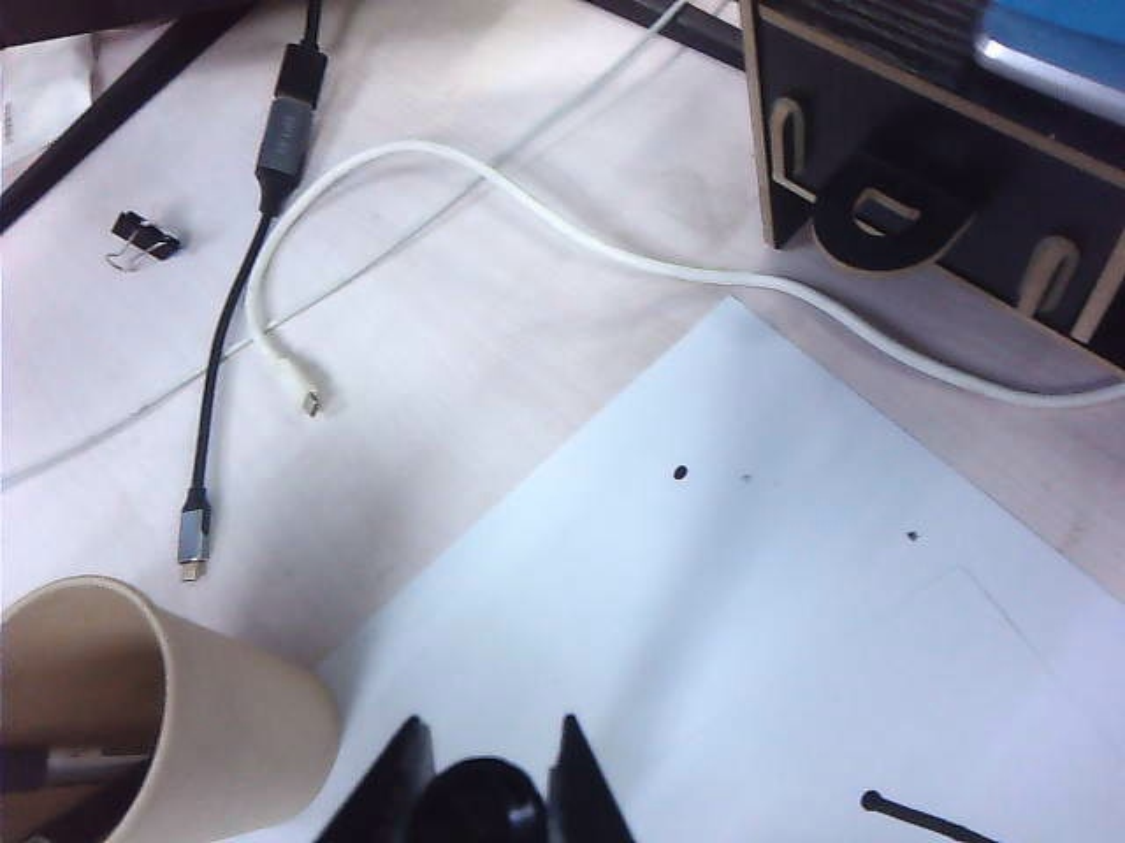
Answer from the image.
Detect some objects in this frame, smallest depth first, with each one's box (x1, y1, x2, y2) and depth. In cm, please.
1. beige cup: [0, 576, 339, 843]; 21.6 cm
2. white paper sheet: [239, 302, 1125, 843]; 25.3 cm
3. black binder clip: [105, 211, 181, 272]; 38.0 cm
4. black USB adapter cable: [178, 0, 327, 581]; 38.5 cm

